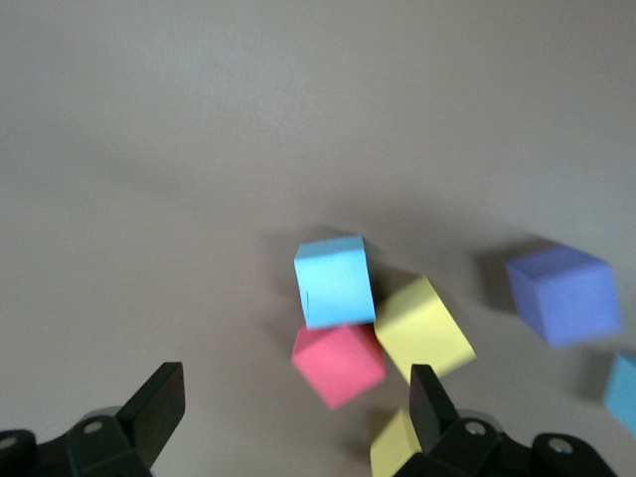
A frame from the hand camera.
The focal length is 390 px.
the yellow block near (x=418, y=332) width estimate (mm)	62
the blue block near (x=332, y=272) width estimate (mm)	58
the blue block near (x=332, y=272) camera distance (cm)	31.8
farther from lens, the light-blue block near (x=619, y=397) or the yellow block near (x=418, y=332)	light-blue block
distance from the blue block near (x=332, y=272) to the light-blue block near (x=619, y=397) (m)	0.320
